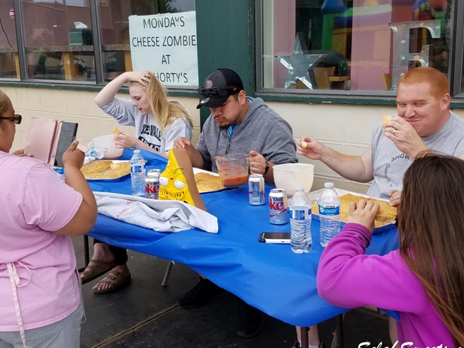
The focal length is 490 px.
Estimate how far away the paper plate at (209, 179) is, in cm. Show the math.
Endpoints: (197, 187), (225, 187)
Actual size ≈ 17.0 cm
Apparent size = 225 - 197 = 28 px
Depth = focal length × actual size / apparent size = 490 × 17.0 / 28 = 297.5 cm
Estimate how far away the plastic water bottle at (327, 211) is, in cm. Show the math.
Endpoints: (326, 182), (328, 243)
Actual size ≈ 22.6 cm
Apparent size = √((328 - 326)² + (243 - 182)²) = 61 px
Depth = focal length × actual size / apparent size = 490 × 22.6 / 61 = 181.5 cm
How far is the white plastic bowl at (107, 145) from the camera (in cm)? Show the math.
Endpoints: (88, 149), (123, 149)
Actual size ≈ 24.3 cm
Apparent size = 123 - 88 = 35 px
Depth = focal length × actual size / apparent size = 490 × 24.3 / 35 = 340.2 cm
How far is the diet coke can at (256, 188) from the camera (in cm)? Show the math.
Endpoints: (255, 174), (256, 205)
Actual size ≈ 15.4 cm
Apparent size = √((256 - 255)² + (205 - 174)²) = 31 px
Depth = focal length × actual size / apparent size = 490 × 15.4 / 31 = 243.4 cm
